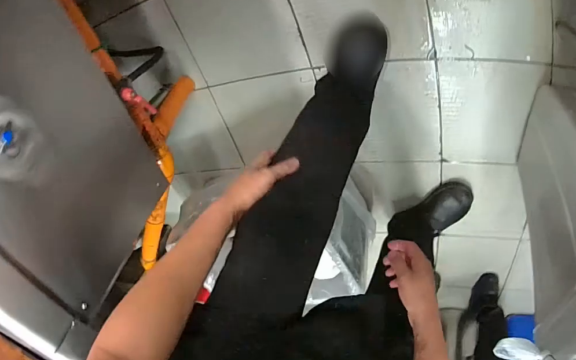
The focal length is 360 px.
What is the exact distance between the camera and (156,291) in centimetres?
36.1

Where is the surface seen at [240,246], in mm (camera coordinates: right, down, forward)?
(-65, 92, 484)

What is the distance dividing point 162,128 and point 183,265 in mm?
517

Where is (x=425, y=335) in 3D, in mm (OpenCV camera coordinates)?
(209, 214, 457)

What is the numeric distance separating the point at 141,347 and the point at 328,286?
0.710 metres

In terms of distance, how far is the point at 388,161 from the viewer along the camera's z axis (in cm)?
100.1

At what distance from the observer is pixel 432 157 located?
0.956 metres

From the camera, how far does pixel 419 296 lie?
49.4cm

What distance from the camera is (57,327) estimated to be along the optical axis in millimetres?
418

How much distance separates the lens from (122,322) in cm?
32.3

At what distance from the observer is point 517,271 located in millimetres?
1114

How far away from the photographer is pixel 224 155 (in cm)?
114.4

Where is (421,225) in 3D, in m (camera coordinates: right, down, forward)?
(0.395, 0.120, 0.995)

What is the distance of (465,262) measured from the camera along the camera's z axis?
1169mm
